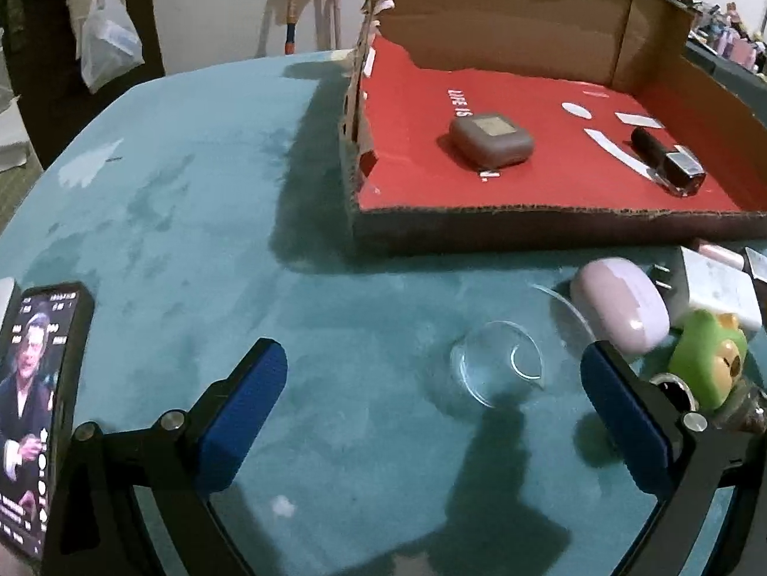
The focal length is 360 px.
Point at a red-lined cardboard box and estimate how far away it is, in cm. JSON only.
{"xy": [553, 218], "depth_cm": 15.2}
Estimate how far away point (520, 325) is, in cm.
15.4
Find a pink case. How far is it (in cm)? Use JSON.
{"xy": [621, 303], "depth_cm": 13.9}
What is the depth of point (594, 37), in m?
0.332
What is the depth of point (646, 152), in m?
0.267
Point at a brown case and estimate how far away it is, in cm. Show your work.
Pixel: (491, 140)
Endpoints: (450, 142), (534, 142)
Size in the image = 534 − 450 = 84 px
Physical size ≈ 5.6 cm
Distance from the camera = focal length × physical size / size in the image = 360 × 5.6 / 84 = 24.0 cm
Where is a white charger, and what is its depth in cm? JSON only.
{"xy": [717, 285], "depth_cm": 14.8}
